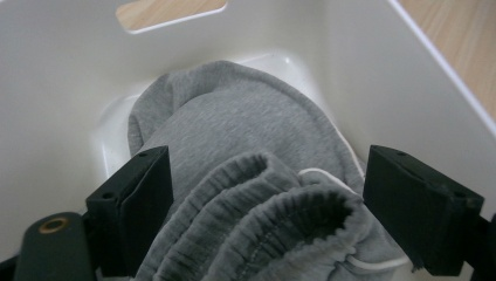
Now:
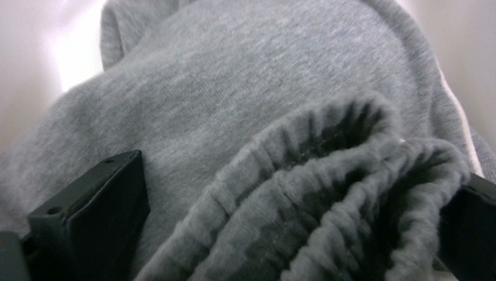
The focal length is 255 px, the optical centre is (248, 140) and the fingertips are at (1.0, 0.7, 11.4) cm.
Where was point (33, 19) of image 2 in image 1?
[83, 124]
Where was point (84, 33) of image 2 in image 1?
[115, 128]
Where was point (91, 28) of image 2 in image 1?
[119, 124]
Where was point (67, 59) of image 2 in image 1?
[105, 147]
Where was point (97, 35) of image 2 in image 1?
[126, 130]
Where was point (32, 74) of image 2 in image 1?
[85, 160]
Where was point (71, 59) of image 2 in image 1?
[108, 146]
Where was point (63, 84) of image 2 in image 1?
[105, 165]
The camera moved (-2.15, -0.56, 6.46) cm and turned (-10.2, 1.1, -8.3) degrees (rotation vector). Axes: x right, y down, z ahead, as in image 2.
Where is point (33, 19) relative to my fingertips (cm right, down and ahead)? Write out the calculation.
Match in image 1: (83, 124)
Lens distortion: small
With the camera's turn undone = (83, 124) rotated by (10.2, -1.1, 8.3) degrees = (77, 51)
Shift in x = 77 − 33 = 44 px
Pixels from centre = 77 − 248 = -171 px
Depth = (focal length × move right − pixels from centre × move ahead) / shift = (255 × (-2.15) − (-171) × 6.46) / 44 = (-548.25 − (-1104.66)) / 44 = 556.41 / 44 = 12.6 cm
Right of the camera = (x − centre x) × depth / focal length = (33 − 248) × 12.6 / 255 = -10.6 cm
Down from the camera = (y − centre y) × depth / focal length = (19 − 140) × 12.6 / 255 = -6.0 cm
From the fingertips = (right, down, depth) − fingertips = (-10.6, -6.0, 12.6) − (1.0, 0.7, 11.4) = (-11.6, -6.7, 1.2) cm
Between the fingers? no
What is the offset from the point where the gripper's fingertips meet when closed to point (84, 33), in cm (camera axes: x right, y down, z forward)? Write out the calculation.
Match in image 1: (115, 128)
Lens distortion: small
With the camera's turn undone = (115, 128) rotated by (10.2, -1.1, 8.3) degrees = (111, 61)
Shift in y = 61 − 33 = 28 px
Pixels from centre = 61 − 140 = -79 px
Depth = (focal length × move down − pixels from centre × move ahead) / shift = (255 × (-0.56) − (-79) × 6.46) / 28 = (-142.8 − (-510.34)) / 28 = 367.54 / 28 = 13.1 cm
Right of the camera = (x − centre x) × depth / focal length = (84 − 248) × 13.1 / 255 = -8.4 cm
Down from the camera = (y − centre y) × depth / focal length = (33 − 140) × 13.1 / 255 = -5.5 cm
From the fingertips = (right, down, depth) − fingertips = (-8.4, -5.5, 13.1) − (1.0, 0.7, 11.4) = (-9.4, -6.2, 1.7) cm
Between the fingers? no
